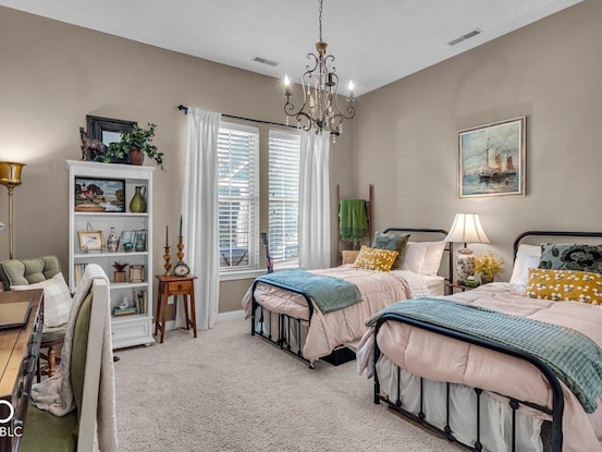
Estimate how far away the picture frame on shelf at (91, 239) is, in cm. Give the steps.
Opposite edges: (78, 241), (104, 241)
Physical size ≈ 25.3 cm
Size in pixels = 104 - 78 = 26 px
Focal length ≈ 370 px
Depth = focal length × physical size / size in pixels = 370 × 25.3 / 26 = 360.0 cm
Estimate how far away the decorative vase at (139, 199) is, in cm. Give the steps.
Opposite edges: (138, 185), (138, 213)
Physical size ≈ 27.6 cm
Size in pixels = 213 - 185 = 28 px
Depth = focal length × physical size / size in pixels = 370 × 27.6 / 28 = 364.7 cm
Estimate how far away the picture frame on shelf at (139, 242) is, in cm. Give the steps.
Opposite edges: (140, 229), (139, 251)
Physical size ≈ 22.6 cm
Size in pixels = √((140 - 139)² + (251 - 229)²) = 22 px
Depth = focal length × physical size / size in pixels = 370 × 22.6 / 22 = 380.1 cm
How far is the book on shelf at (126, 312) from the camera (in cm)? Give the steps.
Opposite edges: (112, 312), (137, 311)
Physical size ≈ 24.7 cm
Size in pixels = √((137 - 112)² + (312 - 311)²) = 25 px
Depth = focal length × physical size / size in pixels = 370 × 24.7 / 25 = 365.6 cm
